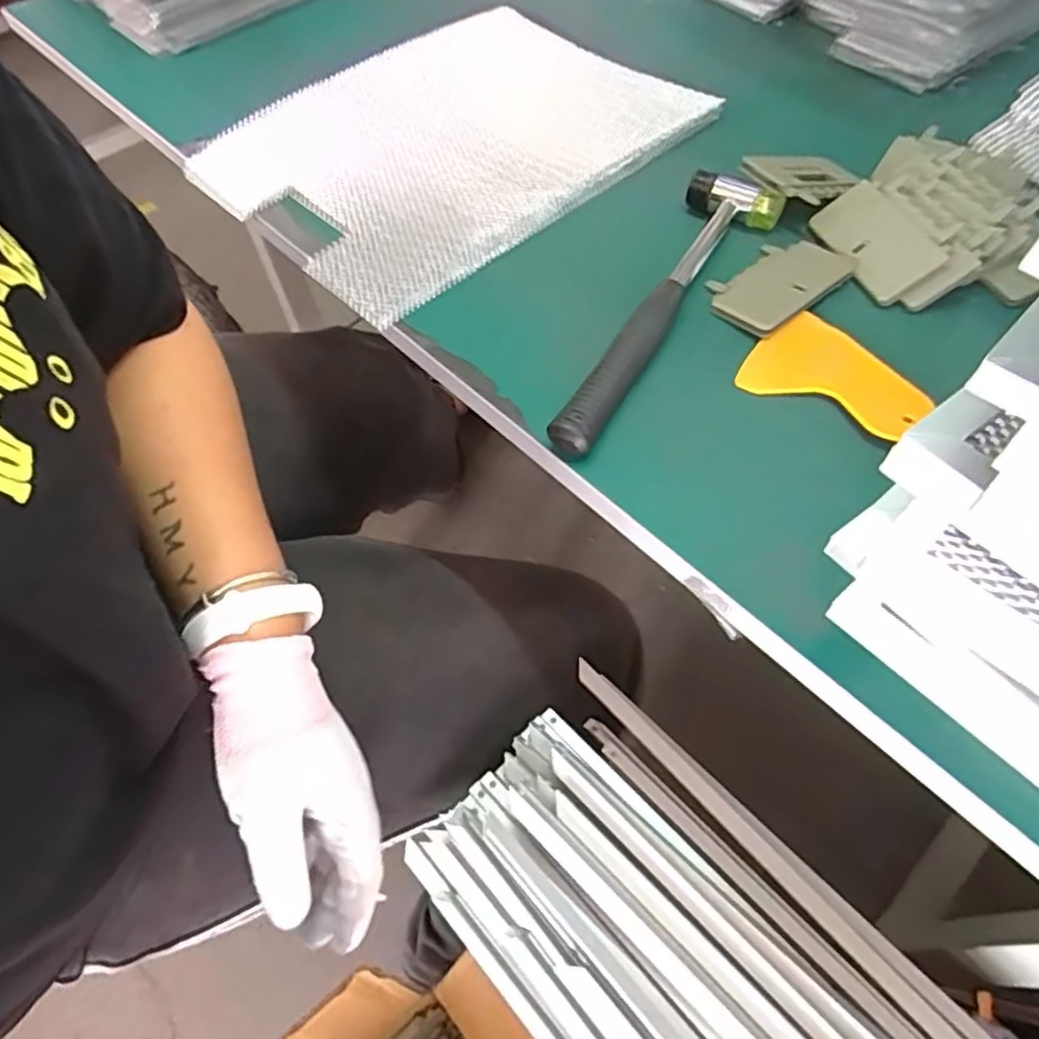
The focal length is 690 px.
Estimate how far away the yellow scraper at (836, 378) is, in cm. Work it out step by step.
Opposite edges: (755, 344), (934, 408)
Actual size ~ 10.3 cm
Size in pixels = sqrt((934 - 755)**2 + (408 - 344)**2) = 190 px
Depth = focal length * actual size / size in pixels = 690 * 10.3 / 190 = 37.4 cm
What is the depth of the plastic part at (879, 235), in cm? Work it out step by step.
Opposite edges: (840, 196), (920, 283)
Actual size ~ 7.3 cm
Size in pixels = sqrt((920 - 840)**2 + (283 - 196)**2) = 118 px
Depth = focal length * actual size / size in pixels = 690 * 7.3 / 118 = 42.7 cm
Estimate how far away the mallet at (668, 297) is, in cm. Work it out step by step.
Opposite edges: (741, 178), (576, 460)
Actual size ~ 19.4 cm
Size in pixels = sqrt((741 - 576)**2 + (460 - 178)**2) = 327 px
Depth = focal length * actual size / size in pixels = 690 * 19.4 / 327 = 40.9 cm
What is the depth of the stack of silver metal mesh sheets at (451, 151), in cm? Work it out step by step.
Opposite edges: (184, 172), (722, 101)
Actual size ~ 41.5 cm
Size in pixels = sqrt((722 - 184)**2 + (172 - 101)**2) = 543 px
Depth = focal length * actual size / size in pixels = 690 * 41.5 / 543 = 52.7 cm
